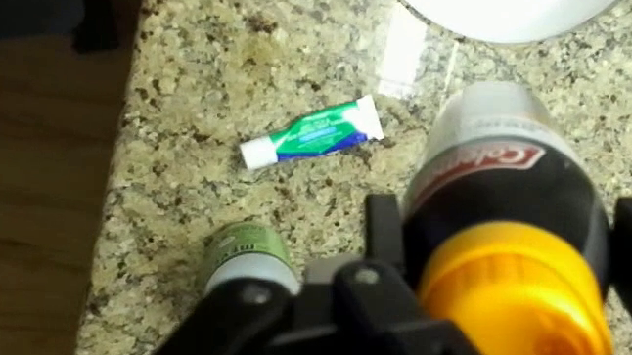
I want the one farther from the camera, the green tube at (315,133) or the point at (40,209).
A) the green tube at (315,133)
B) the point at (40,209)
B
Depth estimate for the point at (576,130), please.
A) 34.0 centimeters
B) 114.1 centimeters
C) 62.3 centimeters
C
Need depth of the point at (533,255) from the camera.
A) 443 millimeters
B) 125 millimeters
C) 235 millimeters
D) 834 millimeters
B
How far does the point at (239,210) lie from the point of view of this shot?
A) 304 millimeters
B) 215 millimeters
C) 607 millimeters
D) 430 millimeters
C
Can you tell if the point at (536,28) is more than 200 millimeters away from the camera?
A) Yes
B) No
A
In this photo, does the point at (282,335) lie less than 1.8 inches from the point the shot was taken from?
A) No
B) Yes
A
